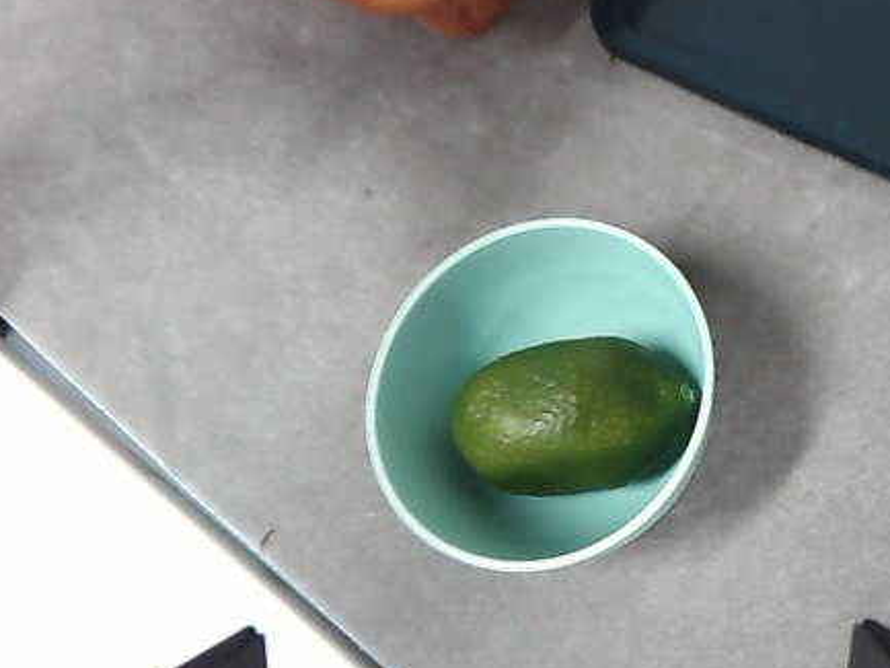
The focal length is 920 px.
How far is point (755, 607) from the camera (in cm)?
31.1
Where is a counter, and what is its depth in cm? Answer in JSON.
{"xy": [194, 188], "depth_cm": 45.4}
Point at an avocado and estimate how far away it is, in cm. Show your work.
Pixel: (570, 416)
Opposite edges: (451, 432), (699, 401)
Apparent size = √((699 − 451)² + (432 − 401)²) = 250 px
Real size ≈ 8.4 cm
Distance = focal length × real size / apparent size = 920 × 8.4 / 250 = 30.9 cm
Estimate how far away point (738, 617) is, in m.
0.31
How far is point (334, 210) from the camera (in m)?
0.42
